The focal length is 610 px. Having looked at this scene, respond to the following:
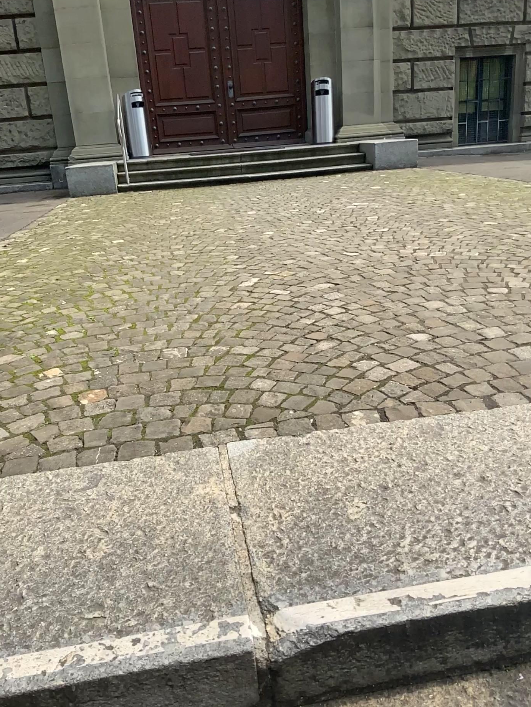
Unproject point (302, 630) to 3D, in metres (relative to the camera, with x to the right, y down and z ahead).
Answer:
(0.06, 0.47, 1.05)

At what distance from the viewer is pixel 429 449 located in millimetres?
1530

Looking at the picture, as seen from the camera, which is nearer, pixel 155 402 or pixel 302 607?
pixel 302 607

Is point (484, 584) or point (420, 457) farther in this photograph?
point (420, 457)

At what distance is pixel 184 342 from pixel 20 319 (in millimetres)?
941

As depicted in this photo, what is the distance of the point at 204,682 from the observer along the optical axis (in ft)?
3.40

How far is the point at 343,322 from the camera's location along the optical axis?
252cm

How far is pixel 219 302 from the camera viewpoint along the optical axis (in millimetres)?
2927

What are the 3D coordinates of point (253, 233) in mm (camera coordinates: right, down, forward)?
(-87, -891, 4520)

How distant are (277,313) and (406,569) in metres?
1.64

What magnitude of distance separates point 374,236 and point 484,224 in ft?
2.45

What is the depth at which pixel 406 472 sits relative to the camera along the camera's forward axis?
1.44 m

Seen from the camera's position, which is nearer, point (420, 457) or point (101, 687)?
point (101, 687)

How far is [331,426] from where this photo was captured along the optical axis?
1.71 meters

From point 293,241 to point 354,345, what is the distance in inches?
75.3

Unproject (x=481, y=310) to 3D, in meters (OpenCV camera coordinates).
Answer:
(0.88, -0.17, 2.50)

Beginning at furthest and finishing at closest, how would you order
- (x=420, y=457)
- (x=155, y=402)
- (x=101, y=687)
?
1. (x=155, y=402)
2. (x=420, y=457)
3. (x=101, y=687)

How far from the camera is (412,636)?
3.55 feet

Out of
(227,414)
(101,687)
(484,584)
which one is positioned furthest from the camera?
(227,414)

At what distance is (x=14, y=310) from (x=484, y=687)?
2.65 meters

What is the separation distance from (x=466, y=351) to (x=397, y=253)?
1.51 m

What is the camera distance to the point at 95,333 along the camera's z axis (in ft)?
8.63

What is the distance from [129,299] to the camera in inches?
123
